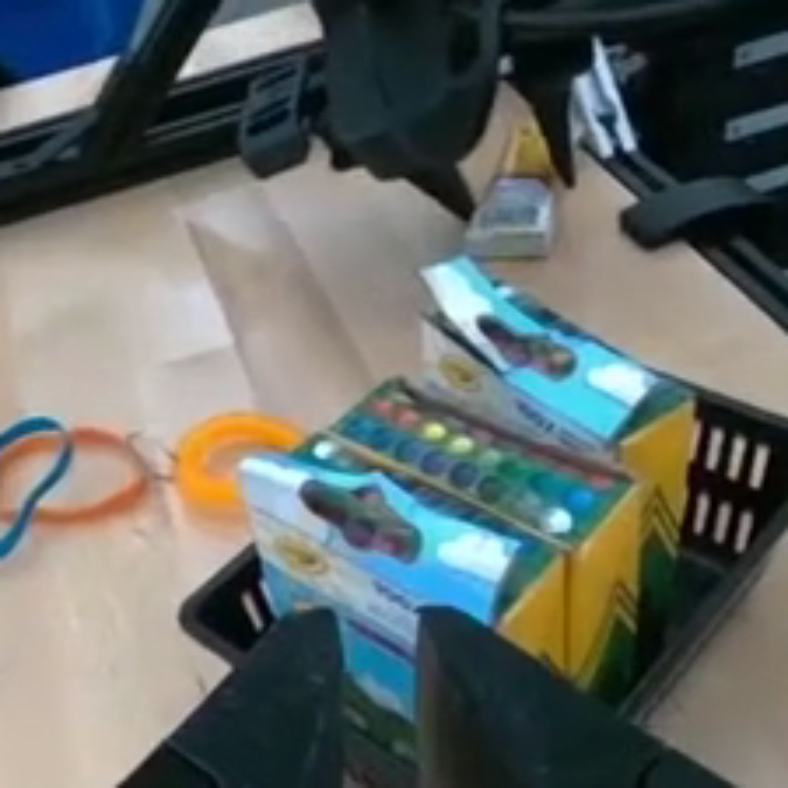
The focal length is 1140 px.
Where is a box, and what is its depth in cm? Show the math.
Pixel: (523, 369)
Endpoints: (449, 259), (682, 534)
Size in the image = √((682 - 449)² + (534 - 259)²) = 360 px
Actual size ≈ 9.1 cm
Distance from the camera = focal length · actual size / size in the image = 1140 · 9.1 / 360 = 28.8 cm
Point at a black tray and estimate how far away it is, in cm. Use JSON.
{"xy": [236, 614], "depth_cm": 30.8}
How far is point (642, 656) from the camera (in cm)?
29.1
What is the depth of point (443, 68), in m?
0.390
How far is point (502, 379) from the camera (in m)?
0.272
